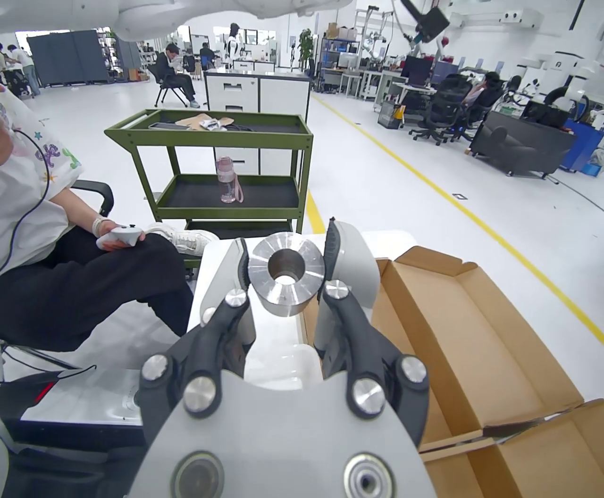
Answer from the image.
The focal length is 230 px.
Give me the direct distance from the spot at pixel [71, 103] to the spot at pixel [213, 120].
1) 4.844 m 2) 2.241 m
1) 4.844 m
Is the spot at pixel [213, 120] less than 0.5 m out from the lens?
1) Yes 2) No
2) No
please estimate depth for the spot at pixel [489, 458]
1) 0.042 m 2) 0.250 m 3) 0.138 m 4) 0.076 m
2) 0.250 m
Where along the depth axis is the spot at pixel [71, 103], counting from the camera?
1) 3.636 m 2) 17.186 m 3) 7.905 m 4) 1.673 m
1) 3.636 m
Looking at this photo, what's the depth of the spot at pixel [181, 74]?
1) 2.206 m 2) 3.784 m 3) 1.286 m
2) 3.784 m
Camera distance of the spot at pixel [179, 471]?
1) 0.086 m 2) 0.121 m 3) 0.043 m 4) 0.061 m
3) 0.043 m
